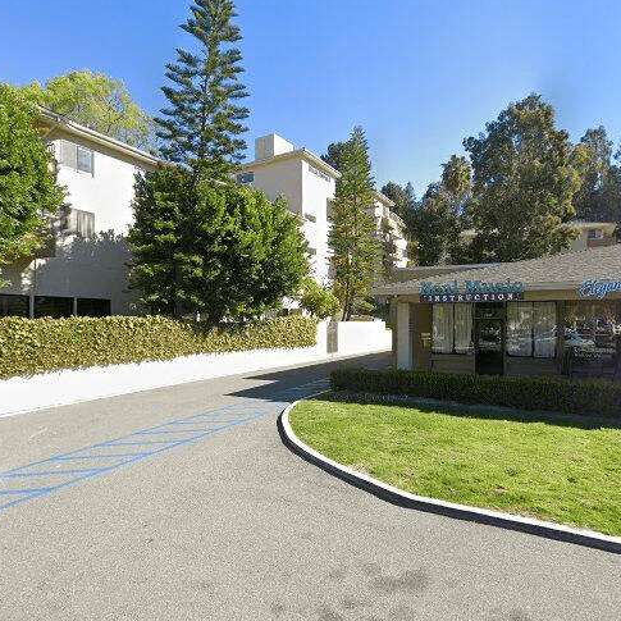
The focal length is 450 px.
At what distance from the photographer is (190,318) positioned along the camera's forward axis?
2087 cm

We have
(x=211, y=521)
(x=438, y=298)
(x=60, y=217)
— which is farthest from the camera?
(x=60, y=217)

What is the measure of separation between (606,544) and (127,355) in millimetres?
14467

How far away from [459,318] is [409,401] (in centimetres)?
482

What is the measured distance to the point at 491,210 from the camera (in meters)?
35.4

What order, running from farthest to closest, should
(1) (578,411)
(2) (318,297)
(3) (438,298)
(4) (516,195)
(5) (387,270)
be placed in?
(5) (387,270), (4) (516,195), (2) (318,297), (3) (438,298), (1) (578,411)

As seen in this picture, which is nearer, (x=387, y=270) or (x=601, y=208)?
(x=387, y=270)

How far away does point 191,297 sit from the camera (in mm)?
18293

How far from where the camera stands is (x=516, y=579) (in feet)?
13.4

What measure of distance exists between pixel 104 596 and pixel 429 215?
41863mm

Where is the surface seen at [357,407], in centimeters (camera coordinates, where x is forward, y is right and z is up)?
(1161, 125, -255)

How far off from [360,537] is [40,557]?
338 centimetres

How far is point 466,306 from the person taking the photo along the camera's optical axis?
50.9 feet

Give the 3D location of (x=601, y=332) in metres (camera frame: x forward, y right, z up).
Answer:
(13.67, 8.97, -0.68)

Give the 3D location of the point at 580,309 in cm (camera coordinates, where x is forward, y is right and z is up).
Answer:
(1366, 831, 3)

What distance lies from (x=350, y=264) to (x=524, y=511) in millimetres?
28501

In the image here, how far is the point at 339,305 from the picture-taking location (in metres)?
33.1

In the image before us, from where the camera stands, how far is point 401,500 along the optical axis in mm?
5796

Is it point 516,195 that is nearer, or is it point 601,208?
point 516,195

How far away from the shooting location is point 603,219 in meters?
52.8

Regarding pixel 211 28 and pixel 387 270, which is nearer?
pixel 211 28

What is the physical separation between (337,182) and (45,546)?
34.4m

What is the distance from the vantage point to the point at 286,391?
1506 cm
